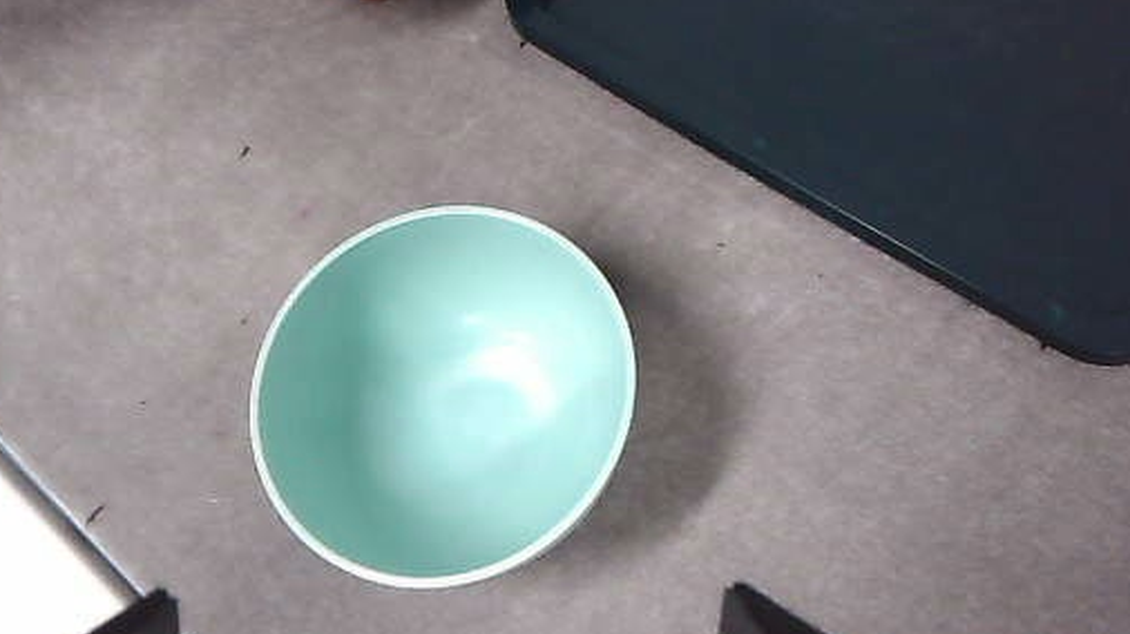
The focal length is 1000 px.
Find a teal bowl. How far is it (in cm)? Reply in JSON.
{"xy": [441, 394], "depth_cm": 35.1}
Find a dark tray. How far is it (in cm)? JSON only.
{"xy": [878, 45], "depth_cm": 35.6}
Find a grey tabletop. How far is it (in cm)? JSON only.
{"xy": [54, 181], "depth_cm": 43.9}
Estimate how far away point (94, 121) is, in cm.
44.5
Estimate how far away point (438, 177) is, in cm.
38.9
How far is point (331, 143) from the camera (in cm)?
40.8
